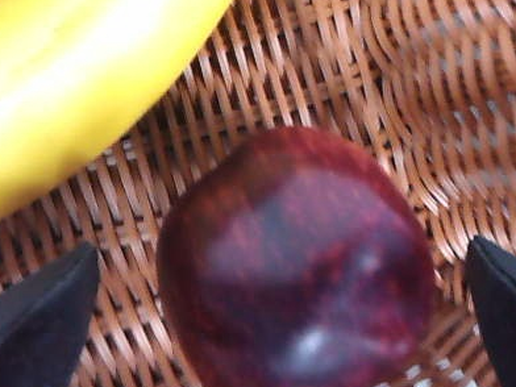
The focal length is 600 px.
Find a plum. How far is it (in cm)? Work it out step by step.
Pixel: (294, 277)
Endpoints: (182, 348), (404, 200)
Size in the image = √((404 − 182)² + (348 − 200)²) = 267 px
Physical size ≈ 5.4 cm
Depth = focal length × physical size / size in the image = 600 × 5.4 / 267 = 12.1 cm
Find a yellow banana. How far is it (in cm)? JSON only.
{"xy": [79, 45], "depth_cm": 12.5}
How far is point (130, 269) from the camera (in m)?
0.171
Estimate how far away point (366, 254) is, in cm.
11.5
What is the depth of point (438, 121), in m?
0.163
